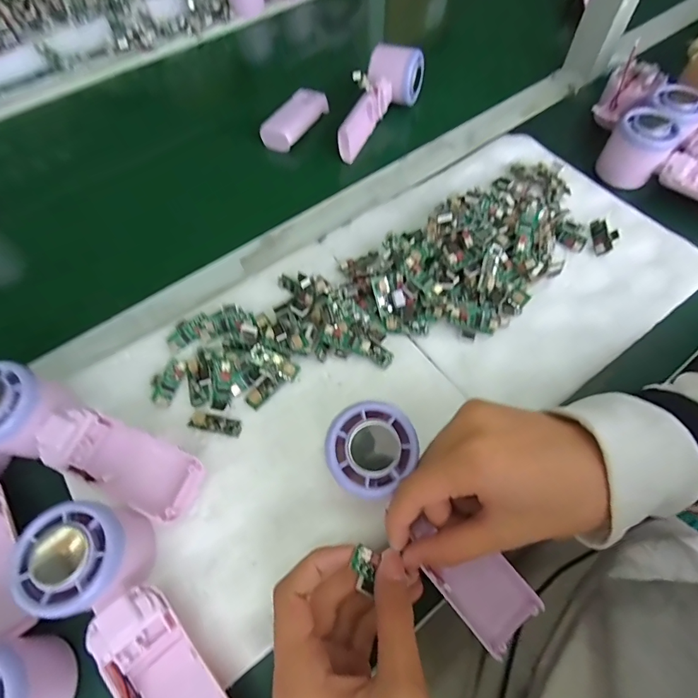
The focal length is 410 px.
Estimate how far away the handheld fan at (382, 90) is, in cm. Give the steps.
Opposite edges: (422, 53), (339, 152)
Actual size ~ 15.2 cm
Apparent size = sqrt((422 - 339)**2 + (152 - 53)**2) = 129 px
Depth = focal length * actual size / apparent size = 410 * 15.2 / 129 = 48.3 cm
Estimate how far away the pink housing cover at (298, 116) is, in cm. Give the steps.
Opposite edges: (266, 147), (322, 92)
Actual size ~ 9.5 cm
Apparent size = sqrt((322 - 266)**2 + (147 - 92)**2) = 78 px
Depth = focal length * actual size / apparent size = 410 * 9.5 / 78 = 49.9 cm
